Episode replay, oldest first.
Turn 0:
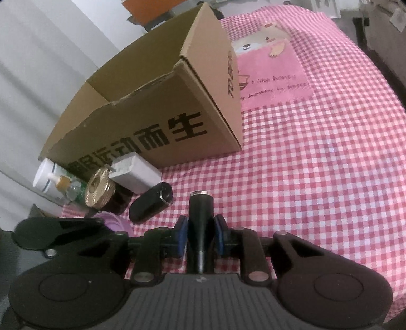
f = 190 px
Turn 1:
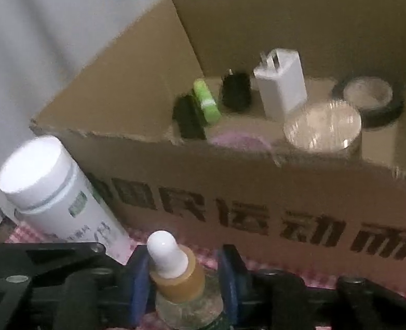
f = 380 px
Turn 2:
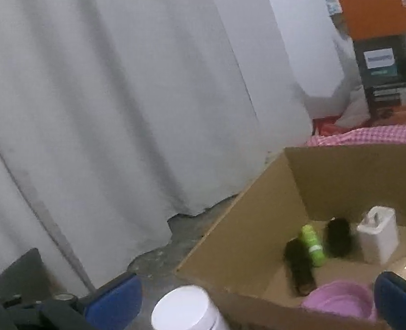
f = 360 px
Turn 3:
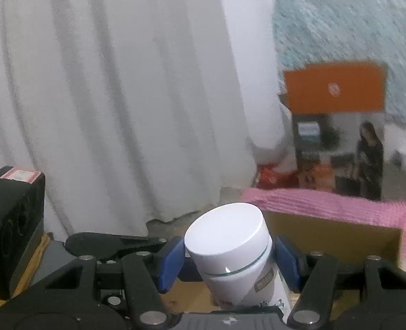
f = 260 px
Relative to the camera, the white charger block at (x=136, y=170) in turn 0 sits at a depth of 0.205 metres.
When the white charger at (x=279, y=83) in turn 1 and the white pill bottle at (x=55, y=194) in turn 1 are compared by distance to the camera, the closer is the white pill bottle.
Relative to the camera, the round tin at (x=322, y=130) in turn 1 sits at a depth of 0.251 metres.
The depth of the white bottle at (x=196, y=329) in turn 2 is 0.243 metres.
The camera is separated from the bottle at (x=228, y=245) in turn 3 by 0.117 metres.
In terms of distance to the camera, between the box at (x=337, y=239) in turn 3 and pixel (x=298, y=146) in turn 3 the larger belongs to pixel (x=298, y=146) in turn 3.
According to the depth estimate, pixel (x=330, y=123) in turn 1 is 0.252 metres from the camera.
